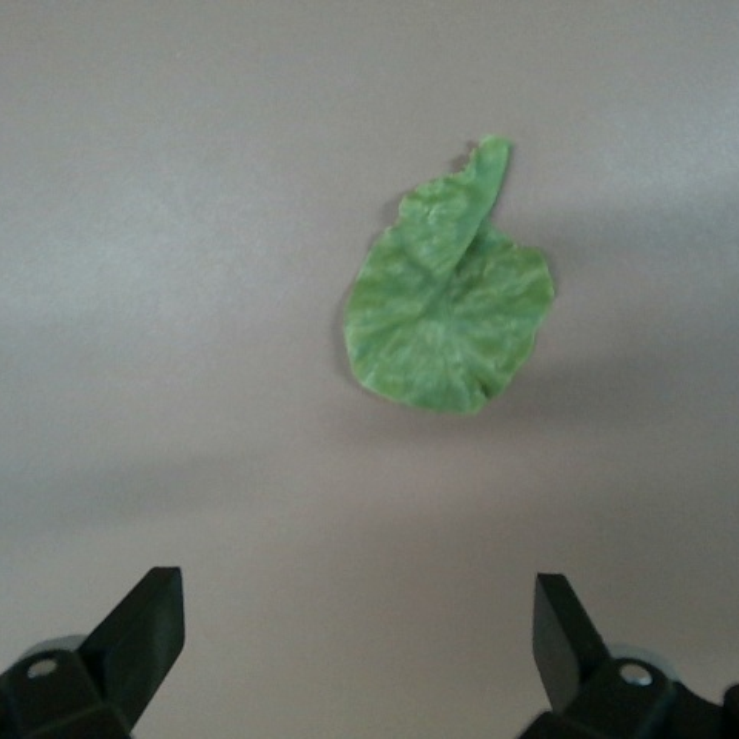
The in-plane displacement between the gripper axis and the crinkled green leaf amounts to 3.8 cm to the right and 8.7 cm up.
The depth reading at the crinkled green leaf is 33.0 cm.
